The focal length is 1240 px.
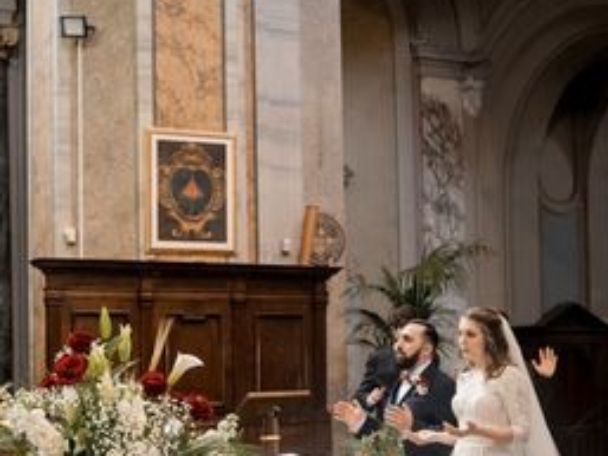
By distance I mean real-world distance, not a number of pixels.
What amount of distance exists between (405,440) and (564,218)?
11612 millimetres

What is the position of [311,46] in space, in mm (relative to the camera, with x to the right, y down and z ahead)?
(54, -1497, 10430)

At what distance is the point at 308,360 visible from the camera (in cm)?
970

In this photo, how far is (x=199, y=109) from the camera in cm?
951

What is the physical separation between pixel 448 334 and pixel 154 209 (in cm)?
709

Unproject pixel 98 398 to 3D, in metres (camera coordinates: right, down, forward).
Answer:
(-0.59, 0.49, 3.50)

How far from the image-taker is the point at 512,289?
16.9 meters

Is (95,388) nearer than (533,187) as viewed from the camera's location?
Yes

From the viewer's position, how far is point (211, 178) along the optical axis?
944 centimetres

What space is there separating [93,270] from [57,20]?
6.10ft

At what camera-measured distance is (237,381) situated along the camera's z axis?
9334mm

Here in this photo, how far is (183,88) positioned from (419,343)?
371 centimetres

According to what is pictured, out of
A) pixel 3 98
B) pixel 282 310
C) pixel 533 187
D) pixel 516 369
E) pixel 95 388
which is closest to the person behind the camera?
pixel 95 388

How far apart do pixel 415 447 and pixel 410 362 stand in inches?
18.3

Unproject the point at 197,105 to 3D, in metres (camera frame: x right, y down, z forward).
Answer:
(-0.81, -0.93, 9.50)

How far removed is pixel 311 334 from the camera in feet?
31.9

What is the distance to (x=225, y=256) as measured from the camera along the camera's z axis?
9.47 metres

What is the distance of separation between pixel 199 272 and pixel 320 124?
189 cm

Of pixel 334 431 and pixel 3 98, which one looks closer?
pixel 334 431

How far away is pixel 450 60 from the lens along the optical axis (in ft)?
55.3

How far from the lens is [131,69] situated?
365 inches

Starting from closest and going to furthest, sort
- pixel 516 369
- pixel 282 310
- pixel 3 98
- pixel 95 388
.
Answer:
pixel 95 388
pixel 516 369
pixel 282 310
pixel 3 98

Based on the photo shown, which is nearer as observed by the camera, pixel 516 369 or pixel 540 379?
pixel 516 369
